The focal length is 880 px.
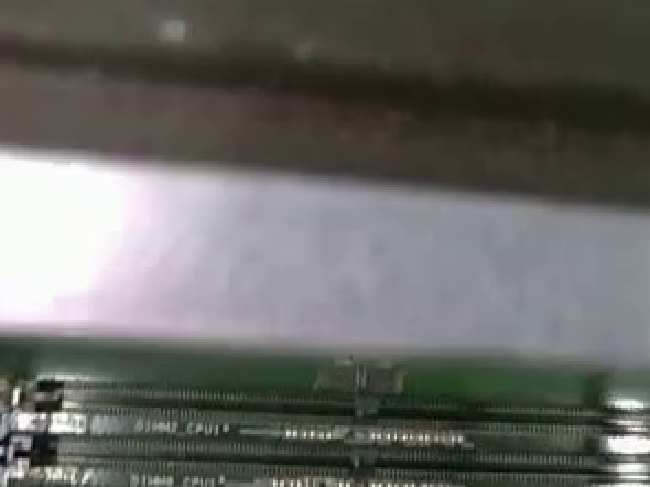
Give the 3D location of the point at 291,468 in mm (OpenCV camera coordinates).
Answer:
(-6, 45, 178)

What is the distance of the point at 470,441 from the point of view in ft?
0.589

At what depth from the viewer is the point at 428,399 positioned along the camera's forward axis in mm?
175

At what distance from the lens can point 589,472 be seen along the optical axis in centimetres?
17.9

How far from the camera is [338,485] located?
177mm

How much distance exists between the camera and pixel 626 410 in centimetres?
17.4

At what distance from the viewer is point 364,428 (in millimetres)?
179

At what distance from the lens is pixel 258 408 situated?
0.177 m

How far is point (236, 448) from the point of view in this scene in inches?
7.01

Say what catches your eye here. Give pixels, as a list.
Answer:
- open computer case wall (477,201)
